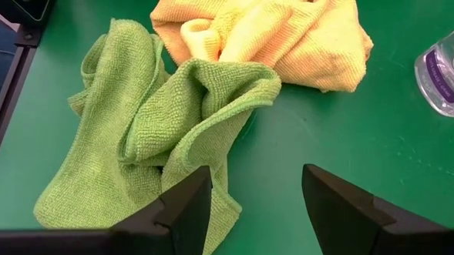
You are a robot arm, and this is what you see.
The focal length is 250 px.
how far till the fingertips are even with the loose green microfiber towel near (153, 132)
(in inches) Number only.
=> 2.0
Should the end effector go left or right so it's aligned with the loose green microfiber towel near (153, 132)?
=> left
